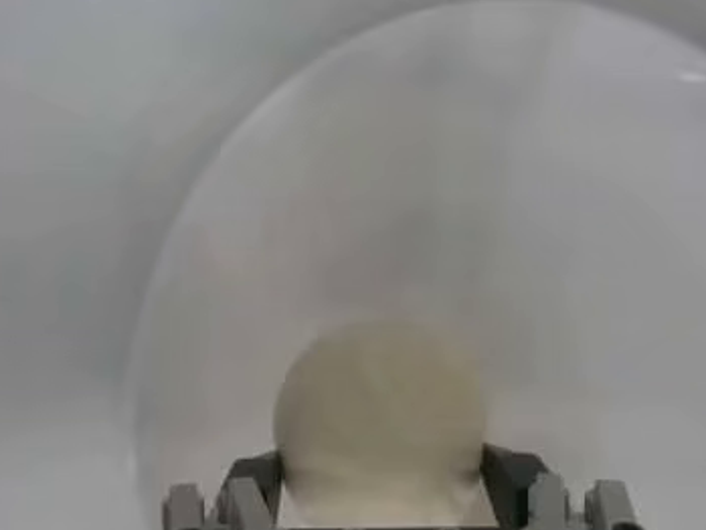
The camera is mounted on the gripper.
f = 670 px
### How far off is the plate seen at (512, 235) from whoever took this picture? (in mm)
277 millimeters, roughly.

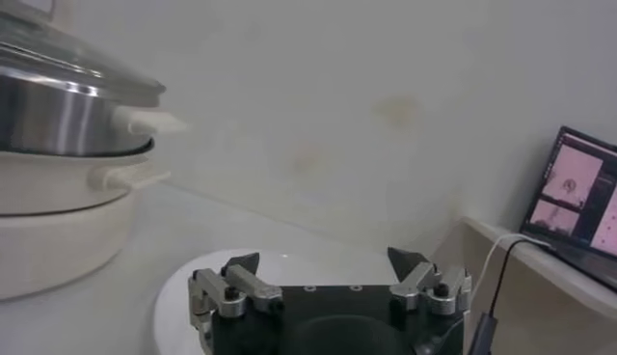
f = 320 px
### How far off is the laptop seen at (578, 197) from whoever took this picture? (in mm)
711 millimeters, roughly.

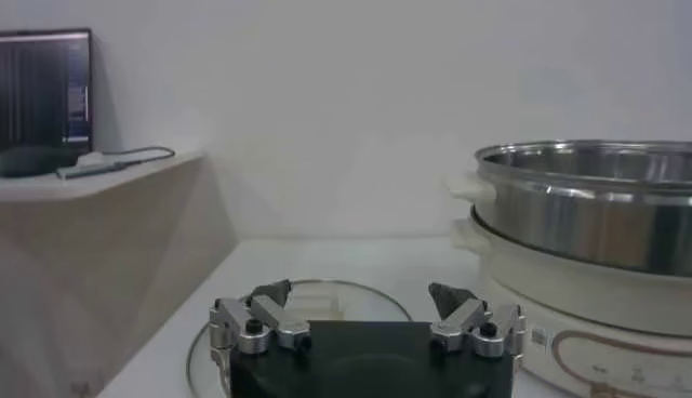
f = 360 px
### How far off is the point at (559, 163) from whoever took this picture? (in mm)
493 millimeters, roughly.

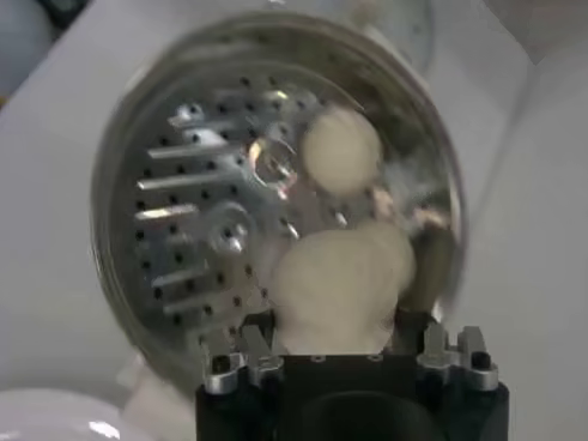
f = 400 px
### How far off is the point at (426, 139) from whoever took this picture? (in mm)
354 millimeters, roughly.

